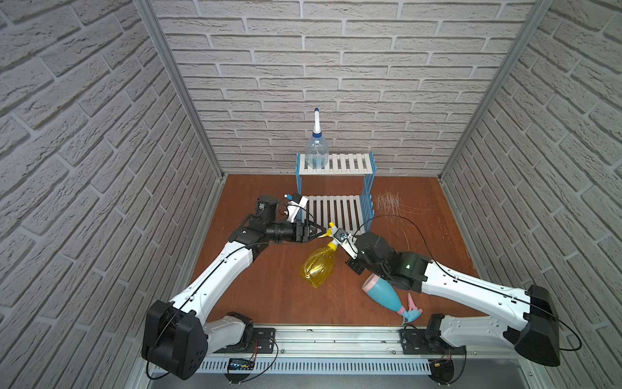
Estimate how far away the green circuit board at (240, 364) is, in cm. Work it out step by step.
Actual size ≈ 8.6 cm
Opposite edges: (227, 364), (254, 364)
Size in pixels = 254 − 227 = 27 px
Focal length ≈ 230 px
Distance from the camera = focal length × actual size / size in pixels = 230 × 8.6 / 27 = 73.3 cm
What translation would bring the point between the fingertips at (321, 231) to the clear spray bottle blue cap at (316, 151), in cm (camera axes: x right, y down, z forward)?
-1.5, -28.0, 15.0
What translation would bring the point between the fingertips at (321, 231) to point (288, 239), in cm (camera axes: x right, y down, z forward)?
-9.4, 1.4, -6.1
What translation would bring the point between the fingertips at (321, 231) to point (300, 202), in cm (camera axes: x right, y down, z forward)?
-6.4, -9.1, -2.9
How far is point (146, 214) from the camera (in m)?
0.739
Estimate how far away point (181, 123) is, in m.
0.934
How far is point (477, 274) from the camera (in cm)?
91.3
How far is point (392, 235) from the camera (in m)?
1.008
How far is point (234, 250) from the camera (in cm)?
53.5
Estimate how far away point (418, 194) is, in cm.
116.0
